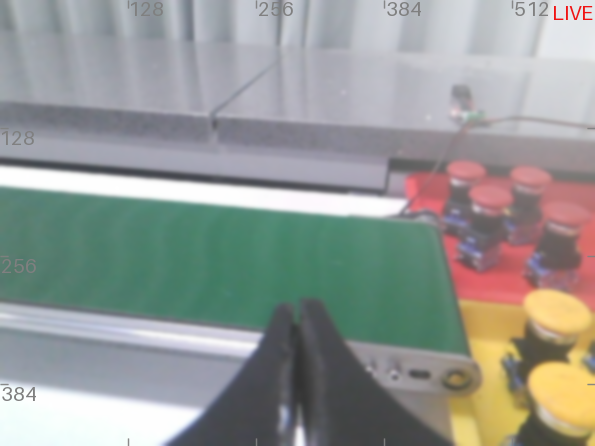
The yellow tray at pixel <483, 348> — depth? 13.9 in
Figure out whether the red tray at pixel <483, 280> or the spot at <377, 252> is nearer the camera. The spot at <377, 252>
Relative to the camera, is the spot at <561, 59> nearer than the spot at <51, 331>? Nope
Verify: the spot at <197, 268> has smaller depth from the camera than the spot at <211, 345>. Nope
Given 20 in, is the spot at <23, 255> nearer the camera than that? Yep
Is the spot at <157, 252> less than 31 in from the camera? Yep
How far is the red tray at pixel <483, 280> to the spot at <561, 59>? 32.4 in
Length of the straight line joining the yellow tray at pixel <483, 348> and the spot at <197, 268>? 8.9 in
